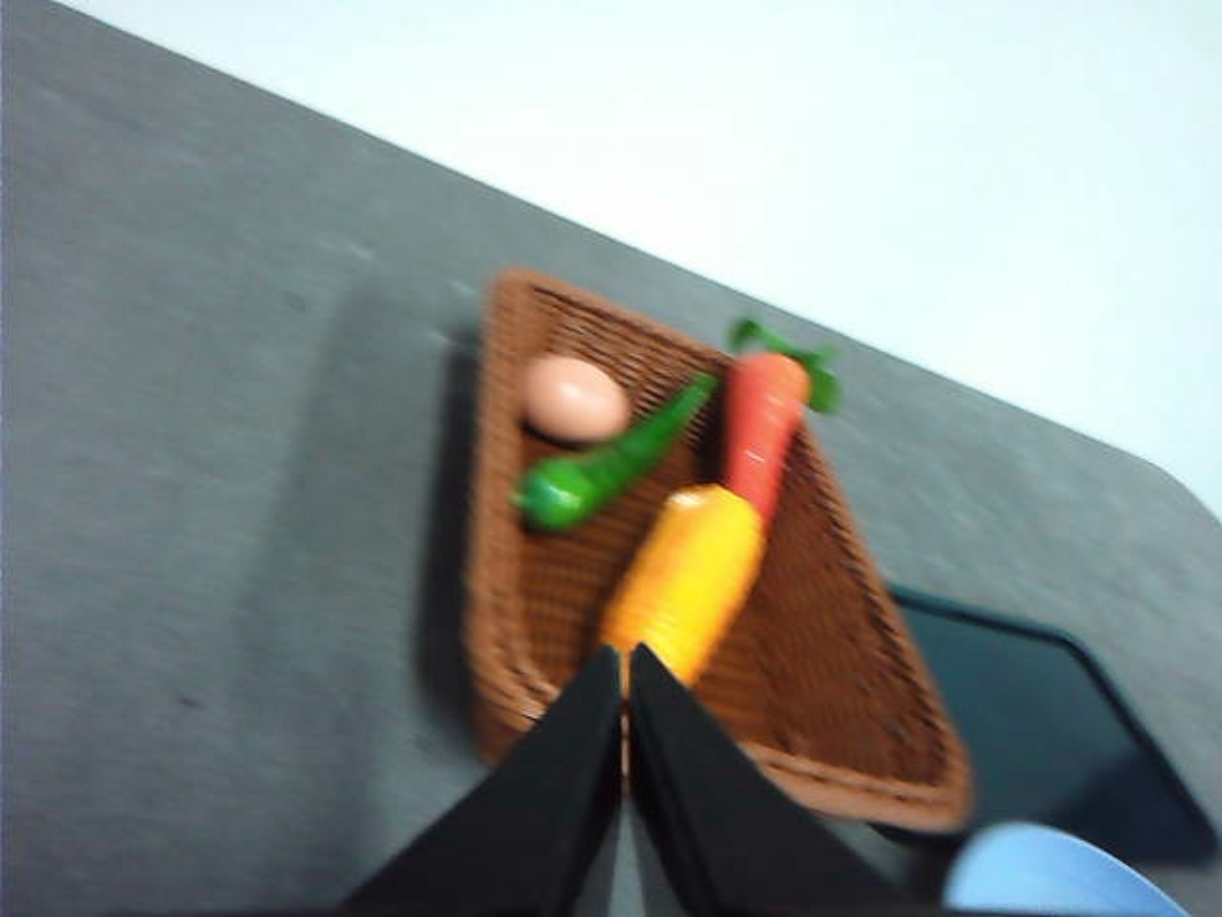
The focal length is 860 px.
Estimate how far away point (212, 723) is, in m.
0.269
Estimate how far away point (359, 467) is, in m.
0.387
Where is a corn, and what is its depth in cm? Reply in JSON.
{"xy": [688, 583], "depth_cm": 33.8}
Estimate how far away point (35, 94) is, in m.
0.493
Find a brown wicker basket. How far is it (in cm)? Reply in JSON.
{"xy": [860, 677], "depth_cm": 36.7}
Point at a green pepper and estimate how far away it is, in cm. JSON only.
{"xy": [602, 469], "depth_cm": 39.9}
